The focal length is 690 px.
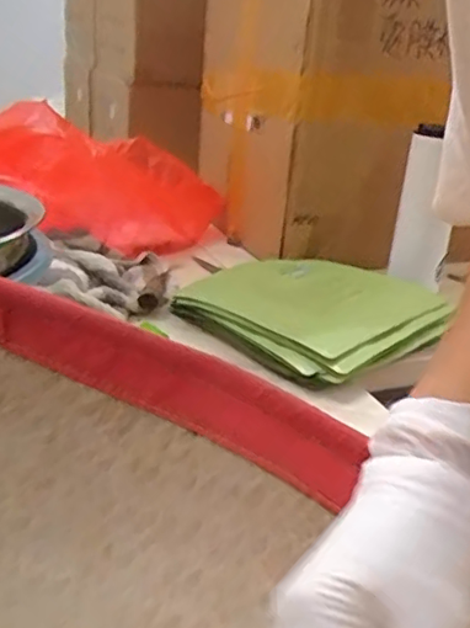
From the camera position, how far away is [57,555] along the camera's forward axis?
0.40 m

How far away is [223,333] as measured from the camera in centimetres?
73.4

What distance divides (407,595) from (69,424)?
10.85 inches

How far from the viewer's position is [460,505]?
26.1 centimetres

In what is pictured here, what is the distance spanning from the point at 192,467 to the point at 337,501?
94mm

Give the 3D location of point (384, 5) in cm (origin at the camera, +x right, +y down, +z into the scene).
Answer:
(18.0, -37.1, 82.4)

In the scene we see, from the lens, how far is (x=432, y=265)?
34.70 inches

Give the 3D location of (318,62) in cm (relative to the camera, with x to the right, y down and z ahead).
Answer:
(10.4, -31.6, 85.9)

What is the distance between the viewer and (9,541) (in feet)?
1.33

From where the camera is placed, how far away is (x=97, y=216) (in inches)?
36.27

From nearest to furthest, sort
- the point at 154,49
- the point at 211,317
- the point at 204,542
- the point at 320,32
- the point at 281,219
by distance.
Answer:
the point at 204,542 < the point at 211,317 < the point at 320,32 < the point at 281,219 < the point at 154,49

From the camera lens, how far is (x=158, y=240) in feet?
3.36

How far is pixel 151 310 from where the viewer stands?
0.82 metres

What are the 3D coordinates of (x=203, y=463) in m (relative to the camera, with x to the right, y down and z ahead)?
(-0.020, 0.096, 0.442)

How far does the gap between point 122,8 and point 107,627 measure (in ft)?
4.36

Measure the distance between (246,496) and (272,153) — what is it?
61.2 centimetres

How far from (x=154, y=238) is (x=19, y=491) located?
632 millimetres

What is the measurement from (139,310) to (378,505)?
1.889 feet

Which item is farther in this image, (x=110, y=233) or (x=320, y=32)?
(x=110, y=233)

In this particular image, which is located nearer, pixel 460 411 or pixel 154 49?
pixel 460 411

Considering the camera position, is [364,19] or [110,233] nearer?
[364,19]

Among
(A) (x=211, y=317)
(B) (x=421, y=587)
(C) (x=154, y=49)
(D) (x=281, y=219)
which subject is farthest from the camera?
(C) (x=154, y=49)

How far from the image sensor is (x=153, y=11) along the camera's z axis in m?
1.28
